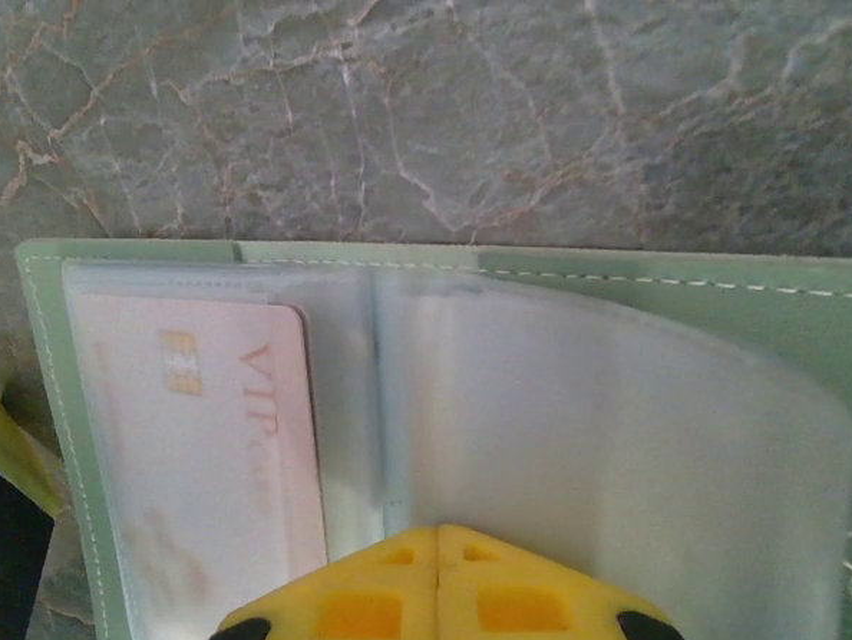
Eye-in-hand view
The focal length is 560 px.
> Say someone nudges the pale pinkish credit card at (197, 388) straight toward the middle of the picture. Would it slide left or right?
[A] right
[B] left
[A] right
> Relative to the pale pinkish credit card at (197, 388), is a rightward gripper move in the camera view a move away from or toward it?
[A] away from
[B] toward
[A] away from
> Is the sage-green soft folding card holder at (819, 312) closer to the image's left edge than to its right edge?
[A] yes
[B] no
[B] no
